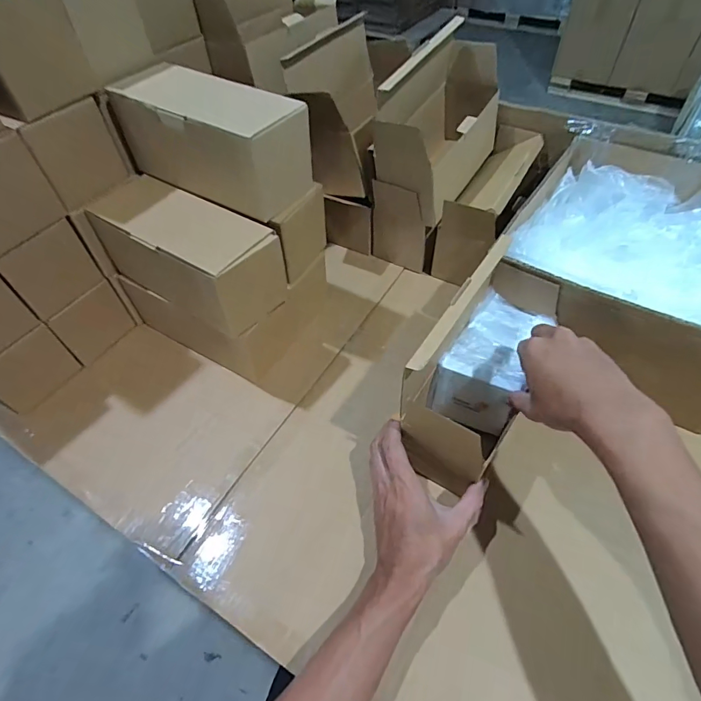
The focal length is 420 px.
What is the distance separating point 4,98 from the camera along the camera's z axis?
41.4cm

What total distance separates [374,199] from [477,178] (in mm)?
172

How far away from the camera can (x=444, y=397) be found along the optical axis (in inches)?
19.45

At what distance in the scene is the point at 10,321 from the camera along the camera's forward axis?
49.5 centimetres

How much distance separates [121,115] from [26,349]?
0.307m

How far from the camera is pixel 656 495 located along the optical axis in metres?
0.272

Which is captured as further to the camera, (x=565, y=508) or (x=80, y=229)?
(x=80, y=229)

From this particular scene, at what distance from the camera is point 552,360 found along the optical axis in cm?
34.5

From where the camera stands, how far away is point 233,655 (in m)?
1.017

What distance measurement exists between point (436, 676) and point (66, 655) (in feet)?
3.625

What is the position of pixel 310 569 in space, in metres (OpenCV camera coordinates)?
(-0.042, 0.227, 0.439)

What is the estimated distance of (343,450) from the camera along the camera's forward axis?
514 mm

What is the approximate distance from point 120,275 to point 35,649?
3.457 feet

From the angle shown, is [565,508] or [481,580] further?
[565,508]

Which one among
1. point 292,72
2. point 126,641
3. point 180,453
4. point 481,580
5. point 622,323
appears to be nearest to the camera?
point 481,580

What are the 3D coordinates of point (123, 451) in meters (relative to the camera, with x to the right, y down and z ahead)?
(-0.285, 0.127, 0.532)

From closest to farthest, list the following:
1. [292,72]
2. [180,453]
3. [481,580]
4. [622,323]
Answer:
[481,580]
[622,323]
[180,453]
[292,72]

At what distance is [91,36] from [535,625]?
777 mm

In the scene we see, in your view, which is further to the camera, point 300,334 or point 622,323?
point 300,334

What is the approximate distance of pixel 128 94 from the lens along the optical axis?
1.551ft

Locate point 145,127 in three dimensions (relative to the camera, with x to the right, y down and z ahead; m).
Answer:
(-0.235, -0.255, 0.484)

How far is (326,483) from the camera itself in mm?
493

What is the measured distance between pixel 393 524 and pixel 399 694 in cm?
13.8
